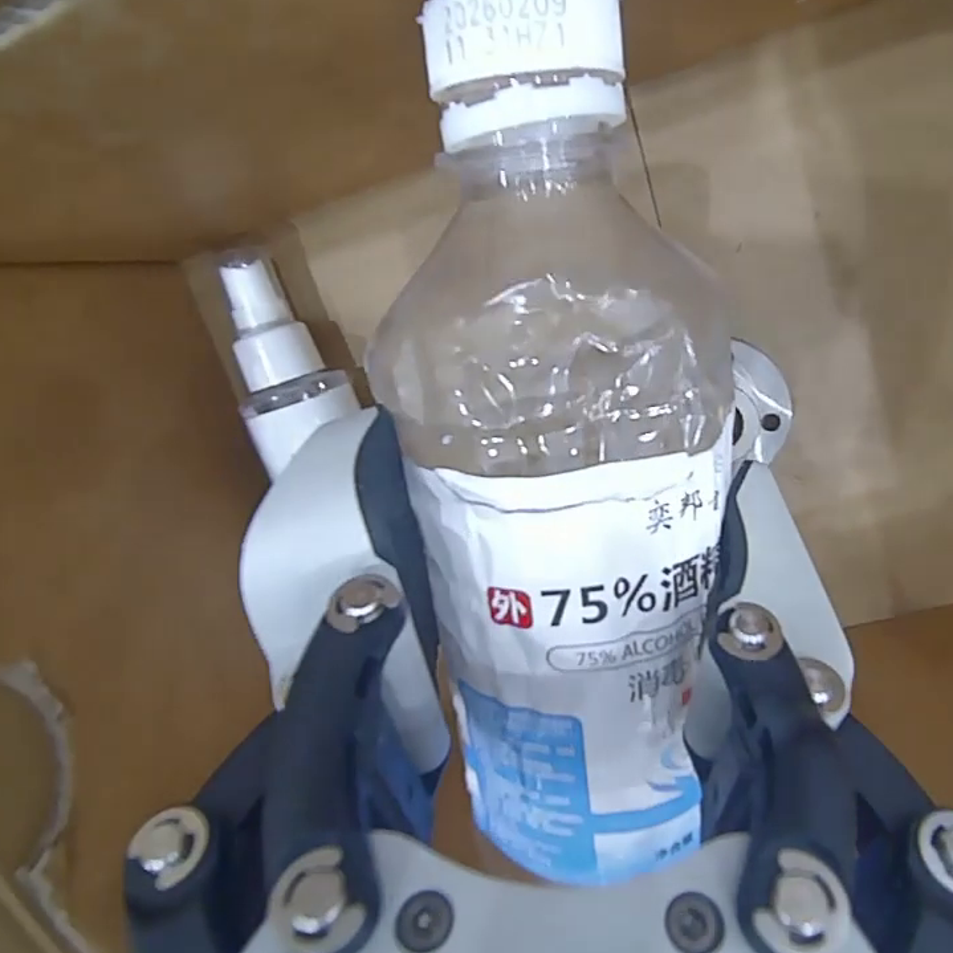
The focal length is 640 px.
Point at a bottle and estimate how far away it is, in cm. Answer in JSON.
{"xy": [554, 379], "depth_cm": 9.1}
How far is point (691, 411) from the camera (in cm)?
9.7
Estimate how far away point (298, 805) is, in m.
0.069
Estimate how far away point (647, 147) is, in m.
0.215
